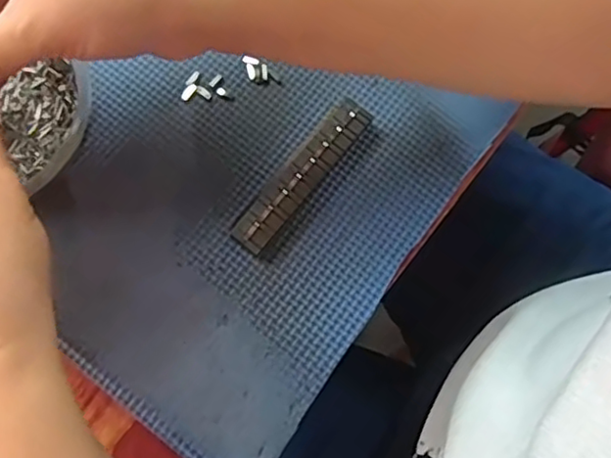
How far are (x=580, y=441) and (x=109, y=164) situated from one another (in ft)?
0.86

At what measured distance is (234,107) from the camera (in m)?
0.36

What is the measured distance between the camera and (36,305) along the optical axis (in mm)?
241

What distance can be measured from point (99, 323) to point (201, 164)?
3.90 inches

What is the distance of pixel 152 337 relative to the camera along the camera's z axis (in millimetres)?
324

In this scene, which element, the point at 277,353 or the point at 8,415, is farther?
the point at 277,353

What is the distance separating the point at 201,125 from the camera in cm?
35.7

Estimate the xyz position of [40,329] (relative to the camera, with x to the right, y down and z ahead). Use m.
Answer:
(-0.099, 0.038, 0.240)

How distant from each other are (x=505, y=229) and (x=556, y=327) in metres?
0.12

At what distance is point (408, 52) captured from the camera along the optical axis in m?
0.27

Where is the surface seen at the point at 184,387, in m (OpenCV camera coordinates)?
(-0.060, 0.079, 0.319)

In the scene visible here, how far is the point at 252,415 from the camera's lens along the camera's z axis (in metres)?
0.32

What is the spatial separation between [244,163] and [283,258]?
0.190 feet

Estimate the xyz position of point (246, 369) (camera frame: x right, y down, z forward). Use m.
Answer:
(-0.030, 0.071, 0.322)

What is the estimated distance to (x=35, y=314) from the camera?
9.46 inches

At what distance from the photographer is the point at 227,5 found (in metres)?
0.23

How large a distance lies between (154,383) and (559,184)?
0.34 m

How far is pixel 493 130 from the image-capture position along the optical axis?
0.36 metres

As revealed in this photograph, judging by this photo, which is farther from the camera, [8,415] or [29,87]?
[29,87]

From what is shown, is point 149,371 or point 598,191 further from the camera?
point 598,191

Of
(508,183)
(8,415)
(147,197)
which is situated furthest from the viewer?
(508,183)

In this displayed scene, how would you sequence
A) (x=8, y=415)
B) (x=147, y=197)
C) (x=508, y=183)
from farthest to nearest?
(x=508, y=183) → (x=147, y=197) → (x=8, y=415)

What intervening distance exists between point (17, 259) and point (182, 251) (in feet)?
0.35
